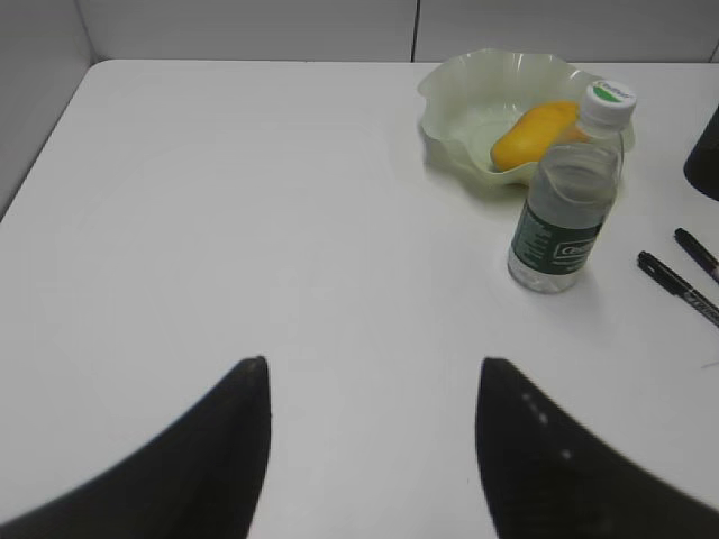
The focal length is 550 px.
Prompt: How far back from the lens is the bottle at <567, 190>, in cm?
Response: 38 centimetres from the camera.

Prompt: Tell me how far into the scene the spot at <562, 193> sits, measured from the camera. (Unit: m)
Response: It's 0.38 metres away.

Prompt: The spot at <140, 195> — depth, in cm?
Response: It's roughly 51 centimetres from the lens.

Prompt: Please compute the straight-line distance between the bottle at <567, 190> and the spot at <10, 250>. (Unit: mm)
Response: 441 millimetres or so.

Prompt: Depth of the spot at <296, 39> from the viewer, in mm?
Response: It's 674 millimetres away.

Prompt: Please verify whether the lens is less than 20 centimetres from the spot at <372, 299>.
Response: No

